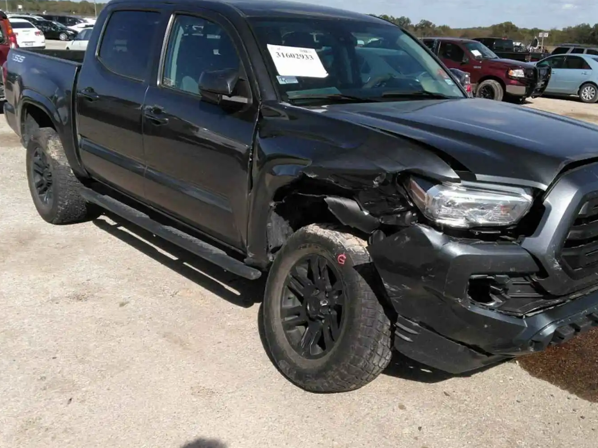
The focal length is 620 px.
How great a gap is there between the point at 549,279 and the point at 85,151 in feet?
12.9

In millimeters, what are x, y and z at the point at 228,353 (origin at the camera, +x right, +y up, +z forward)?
(-406, -758, 3647)

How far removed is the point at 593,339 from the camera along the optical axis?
3784mm

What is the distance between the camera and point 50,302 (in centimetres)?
434

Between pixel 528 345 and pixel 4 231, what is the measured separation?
4.86 m

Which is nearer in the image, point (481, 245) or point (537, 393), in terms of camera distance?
point (481, 245)

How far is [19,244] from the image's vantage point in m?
5.43

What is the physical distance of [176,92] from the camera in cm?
404

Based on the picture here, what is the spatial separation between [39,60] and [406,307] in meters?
4.64

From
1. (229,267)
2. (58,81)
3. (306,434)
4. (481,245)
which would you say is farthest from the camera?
(58,81)

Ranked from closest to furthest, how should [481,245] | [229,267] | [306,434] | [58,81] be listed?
[481,245], [306,434], [229,267], [58,81]

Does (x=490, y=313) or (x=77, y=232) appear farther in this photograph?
(x=77, y=232)

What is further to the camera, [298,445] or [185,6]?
[185,6]

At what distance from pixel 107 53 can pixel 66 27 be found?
1553 inches

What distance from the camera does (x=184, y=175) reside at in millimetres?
3973

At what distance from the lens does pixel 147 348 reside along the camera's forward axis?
3.73 metres

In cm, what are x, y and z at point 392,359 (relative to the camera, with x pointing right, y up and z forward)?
(55, -79, 357)

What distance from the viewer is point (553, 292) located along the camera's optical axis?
8.40ft

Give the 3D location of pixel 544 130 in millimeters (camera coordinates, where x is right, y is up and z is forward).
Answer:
(1277, 490, 3113)

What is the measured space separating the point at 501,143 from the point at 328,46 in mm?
1500

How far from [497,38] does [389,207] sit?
23260 millimetres

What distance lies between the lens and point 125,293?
448cm

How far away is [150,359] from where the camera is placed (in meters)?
3.60
